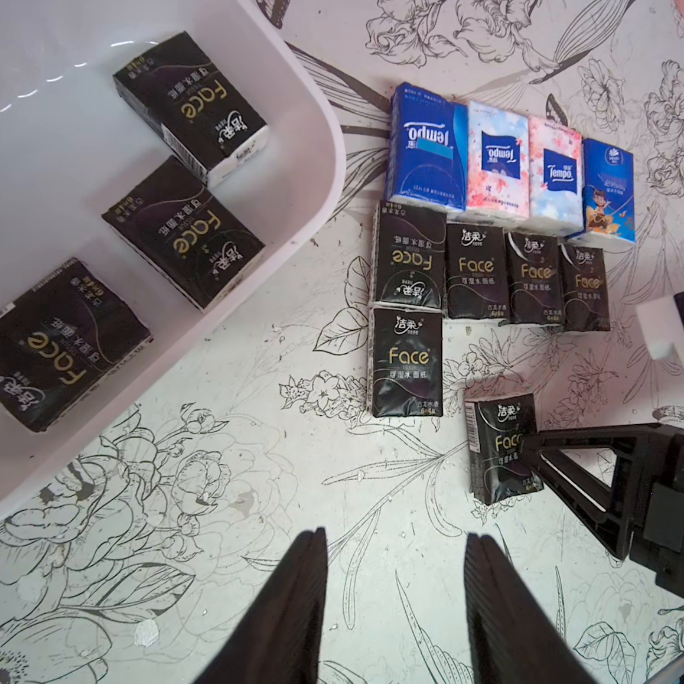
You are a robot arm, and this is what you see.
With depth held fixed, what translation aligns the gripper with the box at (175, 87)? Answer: 11.7 cm left / 10.0 cm up.
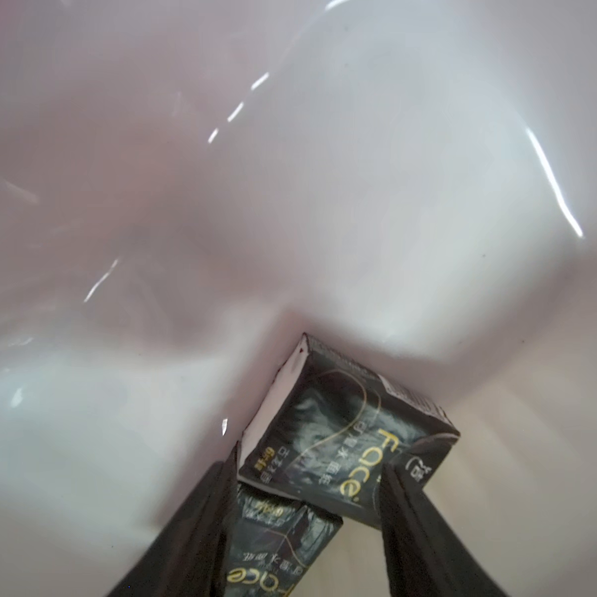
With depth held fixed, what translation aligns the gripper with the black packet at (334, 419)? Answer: 0.7 cm right / 0.8 cm up.
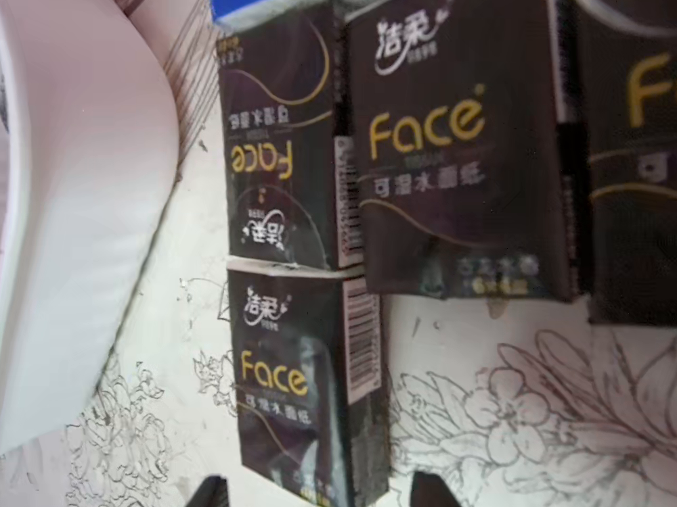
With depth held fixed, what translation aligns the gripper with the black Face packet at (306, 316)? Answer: 0.5 cm left / 1.6 cm up.
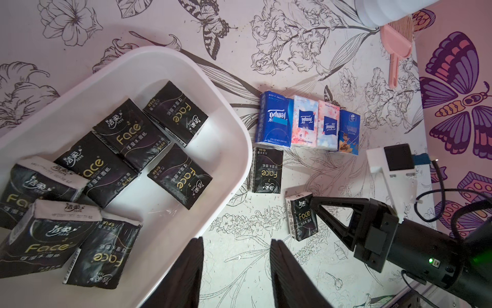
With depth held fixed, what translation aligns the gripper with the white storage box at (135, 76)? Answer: 10.7 cm left / 7.2 cm up.
